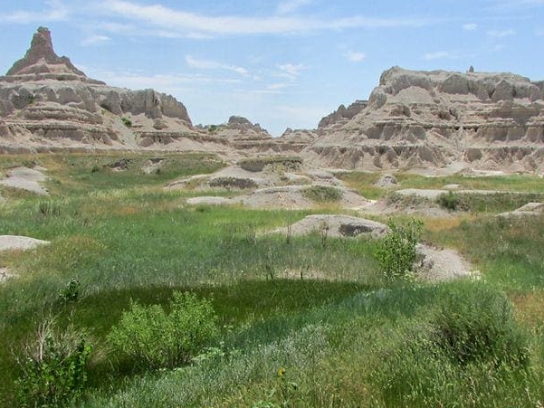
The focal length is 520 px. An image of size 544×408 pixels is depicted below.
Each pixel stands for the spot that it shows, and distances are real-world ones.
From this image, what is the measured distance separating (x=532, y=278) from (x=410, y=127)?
6410 cm

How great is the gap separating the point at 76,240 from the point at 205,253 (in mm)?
4820

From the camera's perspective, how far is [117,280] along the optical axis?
45.4ft

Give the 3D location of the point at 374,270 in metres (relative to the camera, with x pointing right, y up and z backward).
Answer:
(3.24, -2.09, -16.31)

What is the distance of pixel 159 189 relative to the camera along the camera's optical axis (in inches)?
1843

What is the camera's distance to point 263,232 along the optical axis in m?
23.9

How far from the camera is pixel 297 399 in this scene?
174 inches

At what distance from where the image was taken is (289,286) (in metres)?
13.6

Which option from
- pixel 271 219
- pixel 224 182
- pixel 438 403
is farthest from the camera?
pixel 224 182

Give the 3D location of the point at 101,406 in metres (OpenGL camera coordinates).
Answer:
(-1.68, -2.02, -5.26)

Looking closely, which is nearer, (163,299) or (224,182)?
(163,299)

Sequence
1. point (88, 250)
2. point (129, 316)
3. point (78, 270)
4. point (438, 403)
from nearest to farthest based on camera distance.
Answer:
point (438, 403), point (129, 316), point (78, 270), point (88, 250)

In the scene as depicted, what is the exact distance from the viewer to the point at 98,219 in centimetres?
2611

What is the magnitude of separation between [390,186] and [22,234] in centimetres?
3632

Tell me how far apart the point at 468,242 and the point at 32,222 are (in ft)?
62.5

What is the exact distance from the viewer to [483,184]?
46.5m

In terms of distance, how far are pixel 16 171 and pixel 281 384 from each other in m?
56.0

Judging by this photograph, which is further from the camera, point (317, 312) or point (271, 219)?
point (271, 219)

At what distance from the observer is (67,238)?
19.5 metres

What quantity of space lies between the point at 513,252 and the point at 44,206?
24.2m

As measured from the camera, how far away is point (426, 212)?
105 feet

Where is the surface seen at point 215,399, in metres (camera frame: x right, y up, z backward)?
(-0.51, -1.78, -4.75)

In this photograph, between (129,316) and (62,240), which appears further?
(62,240)
